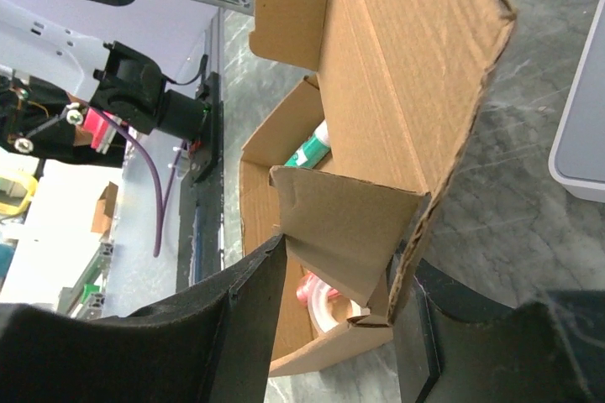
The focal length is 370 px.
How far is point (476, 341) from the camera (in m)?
0.047
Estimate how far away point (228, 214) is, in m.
0.421
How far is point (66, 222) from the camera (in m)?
2.526
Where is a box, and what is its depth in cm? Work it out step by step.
Location: (104, 209)
Edge pixels: (99, 234), (110, 182)
Apparent size = √((110 - 99)² + (234 - 182)²) = 53 px
Real size ≈ 39.5 cm
Depth = focal length · real size / apparent size = 370 · 39.5 / 53 = 275.8 cm
